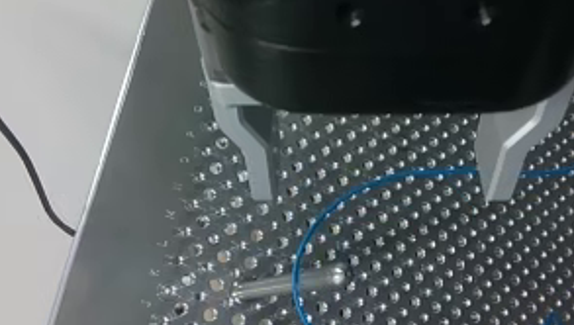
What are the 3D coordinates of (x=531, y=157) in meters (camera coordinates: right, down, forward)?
(0.235, -0.005, 0.555)

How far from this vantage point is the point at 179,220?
16.47 inches

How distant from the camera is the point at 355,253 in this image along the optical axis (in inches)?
18.18

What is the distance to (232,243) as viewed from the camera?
428 mm

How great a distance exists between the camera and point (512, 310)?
0.50 meters

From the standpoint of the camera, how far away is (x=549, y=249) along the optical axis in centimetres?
53.7

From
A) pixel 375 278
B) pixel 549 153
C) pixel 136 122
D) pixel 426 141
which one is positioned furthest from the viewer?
pixel 549 153

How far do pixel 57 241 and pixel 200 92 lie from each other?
0.14m

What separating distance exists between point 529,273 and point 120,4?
40.7 cm

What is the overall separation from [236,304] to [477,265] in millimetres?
216

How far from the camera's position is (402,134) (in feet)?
1.66

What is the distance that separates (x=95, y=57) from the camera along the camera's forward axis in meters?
0.43

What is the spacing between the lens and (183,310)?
407mm

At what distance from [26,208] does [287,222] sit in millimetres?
174

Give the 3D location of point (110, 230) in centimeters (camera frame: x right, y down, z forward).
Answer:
(-11.5, 4.4, 40.0)

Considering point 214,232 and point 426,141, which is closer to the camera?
point 214,232

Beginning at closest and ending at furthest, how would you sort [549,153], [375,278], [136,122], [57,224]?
[57,224] < [136,122] < [375,278] < [549,153]

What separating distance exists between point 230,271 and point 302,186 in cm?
8.5

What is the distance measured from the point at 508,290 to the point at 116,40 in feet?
1.24

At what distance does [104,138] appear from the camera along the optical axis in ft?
1.37

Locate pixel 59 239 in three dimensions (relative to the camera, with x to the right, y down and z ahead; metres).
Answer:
(-0.143, 0.049, 0.391)

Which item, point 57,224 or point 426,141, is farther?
point 426,141

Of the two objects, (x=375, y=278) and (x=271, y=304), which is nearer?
(x=271, y=304)
